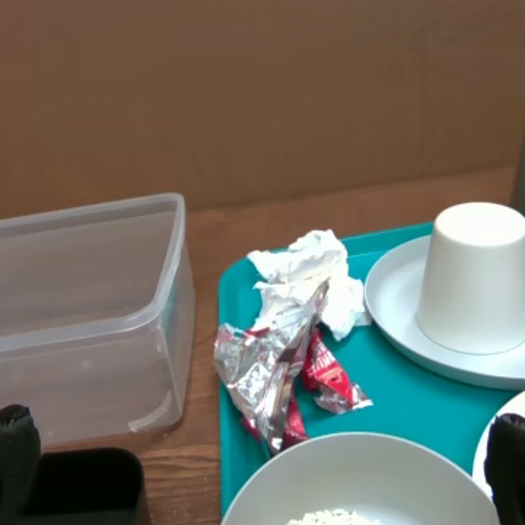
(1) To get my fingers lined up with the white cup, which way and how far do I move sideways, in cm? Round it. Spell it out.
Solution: Right by fourteen centimetres
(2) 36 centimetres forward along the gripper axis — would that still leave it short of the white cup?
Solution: No
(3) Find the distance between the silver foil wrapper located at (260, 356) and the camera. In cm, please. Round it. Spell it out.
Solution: Twenty-nine centimetres
